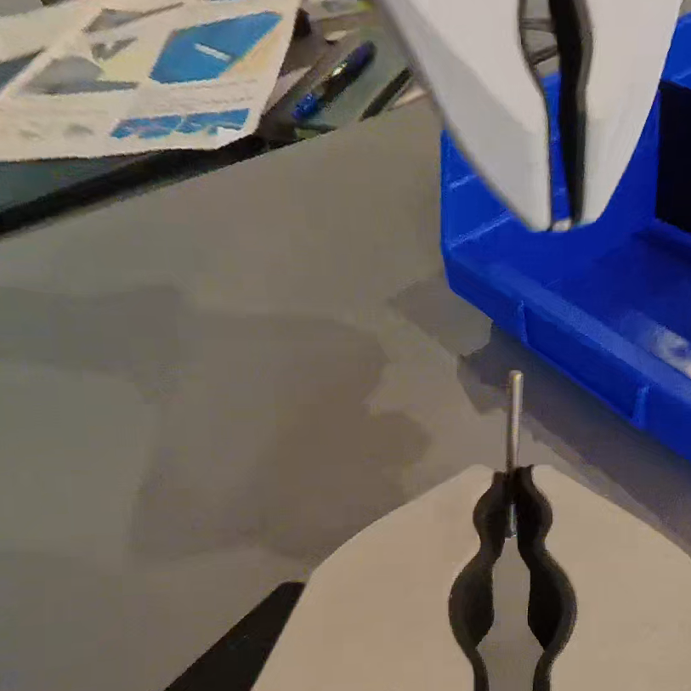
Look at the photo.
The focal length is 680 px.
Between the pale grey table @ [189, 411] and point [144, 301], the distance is 115 millimetres.
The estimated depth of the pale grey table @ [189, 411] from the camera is 387 millimetres.
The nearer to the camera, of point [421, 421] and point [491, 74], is point [491, 74].
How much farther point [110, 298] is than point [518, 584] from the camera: 236 millimetres.
